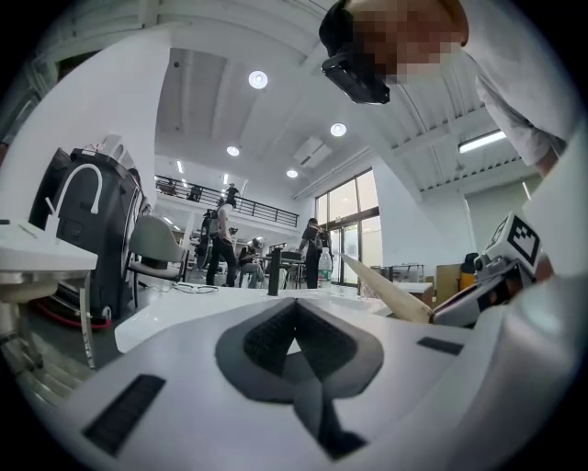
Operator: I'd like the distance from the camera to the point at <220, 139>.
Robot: About 4745 mm.
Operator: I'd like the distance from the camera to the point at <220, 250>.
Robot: About 1813 mm.
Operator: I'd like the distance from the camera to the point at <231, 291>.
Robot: About 476 mm.
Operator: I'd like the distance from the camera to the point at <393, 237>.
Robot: About 3397 mm.
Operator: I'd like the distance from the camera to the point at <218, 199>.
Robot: About 5669 mm.
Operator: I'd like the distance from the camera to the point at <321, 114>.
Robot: About 3727 mm.
